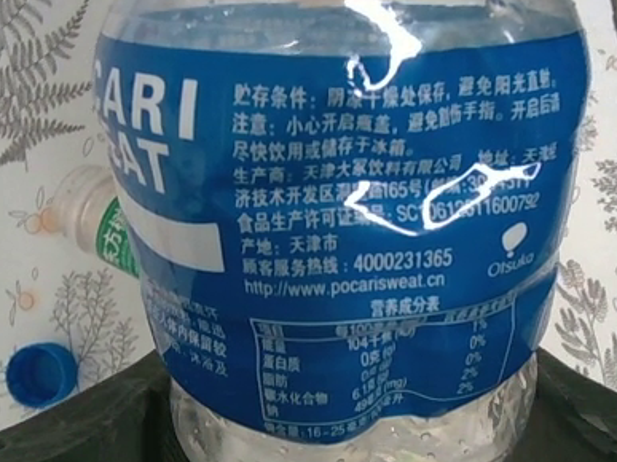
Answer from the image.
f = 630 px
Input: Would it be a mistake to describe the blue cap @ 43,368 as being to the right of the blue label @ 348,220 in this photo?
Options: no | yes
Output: yes
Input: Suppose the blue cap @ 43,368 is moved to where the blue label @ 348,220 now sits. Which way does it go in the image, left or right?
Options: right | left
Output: right
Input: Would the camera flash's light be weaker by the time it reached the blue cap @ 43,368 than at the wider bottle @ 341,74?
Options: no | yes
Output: yes
